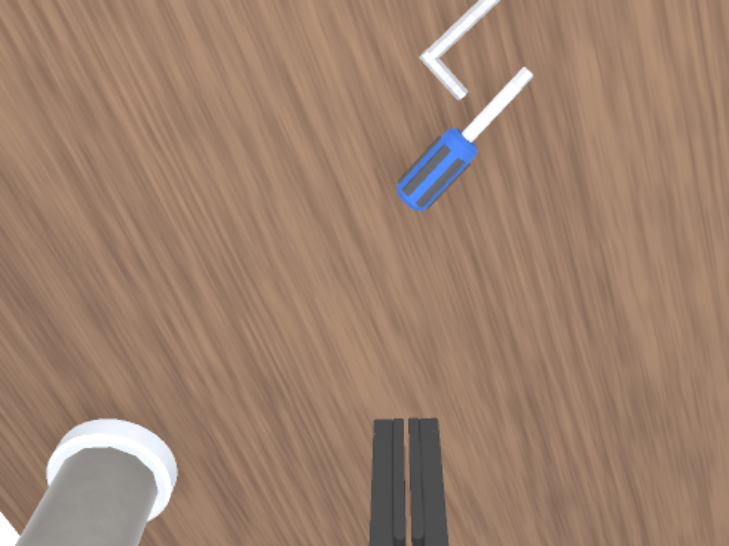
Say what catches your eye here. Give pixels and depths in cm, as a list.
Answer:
- screwdriver [452, 152]: 41.4 cm
- hex key [475, 17]: 39.6 cm

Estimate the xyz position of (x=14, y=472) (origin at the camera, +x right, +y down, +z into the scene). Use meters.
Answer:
(-0.265, 0.151, 0.561)

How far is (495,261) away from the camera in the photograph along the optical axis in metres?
0.470

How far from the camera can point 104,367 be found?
51.6cm

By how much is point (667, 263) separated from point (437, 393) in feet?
0.600

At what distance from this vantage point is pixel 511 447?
21.22 inches

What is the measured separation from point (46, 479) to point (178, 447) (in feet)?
0.357

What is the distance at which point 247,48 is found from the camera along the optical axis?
16.34 inches

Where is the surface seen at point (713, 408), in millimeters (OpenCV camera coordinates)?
(258, 100, 519)

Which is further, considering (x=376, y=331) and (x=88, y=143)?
(x=376, y=331)

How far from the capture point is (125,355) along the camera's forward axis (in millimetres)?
511

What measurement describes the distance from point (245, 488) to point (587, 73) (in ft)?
1.280

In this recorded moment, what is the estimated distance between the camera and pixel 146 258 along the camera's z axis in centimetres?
47.7

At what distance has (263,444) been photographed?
0.543 meters

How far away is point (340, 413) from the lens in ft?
1.734

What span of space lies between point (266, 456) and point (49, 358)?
16.9 centimetres
